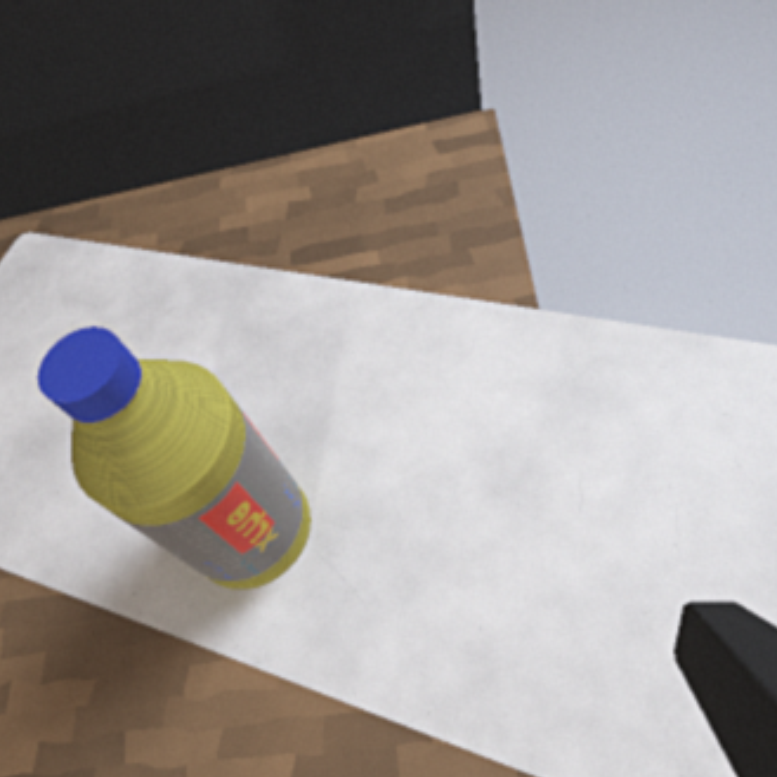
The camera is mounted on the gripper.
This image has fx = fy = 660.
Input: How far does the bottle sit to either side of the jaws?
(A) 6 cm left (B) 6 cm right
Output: A
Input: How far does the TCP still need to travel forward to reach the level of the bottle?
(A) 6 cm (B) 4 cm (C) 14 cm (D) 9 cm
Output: C
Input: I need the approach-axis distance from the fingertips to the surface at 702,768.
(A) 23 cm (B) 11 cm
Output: B
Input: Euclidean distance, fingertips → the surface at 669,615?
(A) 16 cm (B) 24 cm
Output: B
